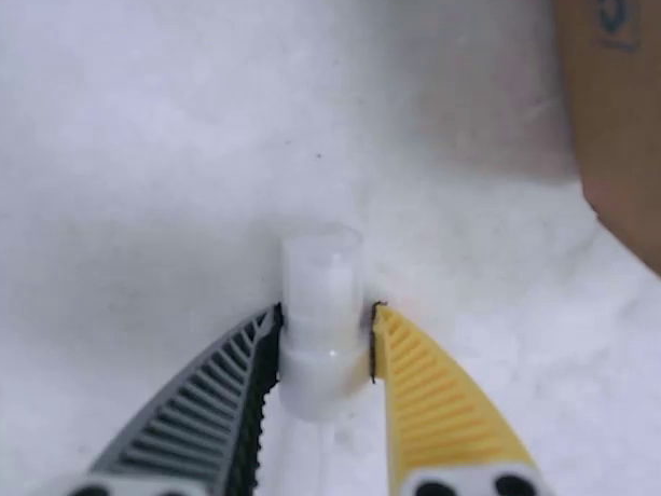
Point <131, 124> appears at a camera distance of 11.7 centimeters.
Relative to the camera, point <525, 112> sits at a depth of 11.4 centimeters.
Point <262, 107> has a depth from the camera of 11.4 centimeters.
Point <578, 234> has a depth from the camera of 12.8 centimeters.
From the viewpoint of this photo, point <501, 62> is 10.9 centimeters away.
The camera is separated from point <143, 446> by 8.7 centimeters.
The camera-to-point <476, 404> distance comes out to 9.8 centimeters.
